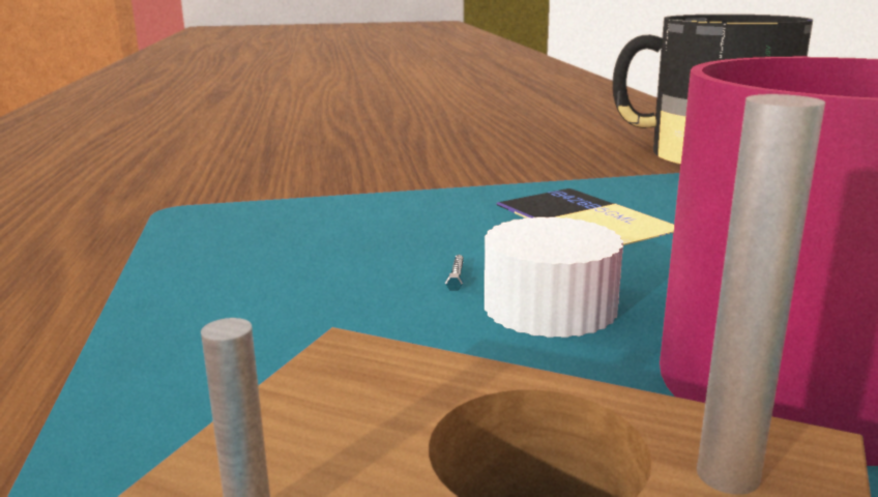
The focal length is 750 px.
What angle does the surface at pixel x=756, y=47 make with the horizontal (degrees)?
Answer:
90
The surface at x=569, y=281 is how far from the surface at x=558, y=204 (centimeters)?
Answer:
16
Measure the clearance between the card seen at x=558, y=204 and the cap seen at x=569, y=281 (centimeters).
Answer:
4
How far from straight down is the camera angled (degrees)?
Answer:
69
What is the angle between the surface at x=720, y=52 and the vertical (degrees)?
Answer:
0
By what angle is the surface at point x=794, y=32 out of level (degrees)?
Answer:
90
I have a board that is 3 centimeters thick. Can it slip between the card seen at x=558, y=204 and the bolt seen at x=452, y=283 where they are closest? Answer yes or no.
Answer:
yes
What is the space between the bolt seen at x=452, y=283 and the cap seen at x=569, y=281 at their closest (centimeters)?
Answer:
1
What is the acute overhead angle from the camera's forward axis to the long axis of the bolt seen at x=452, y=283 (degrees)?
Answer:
6
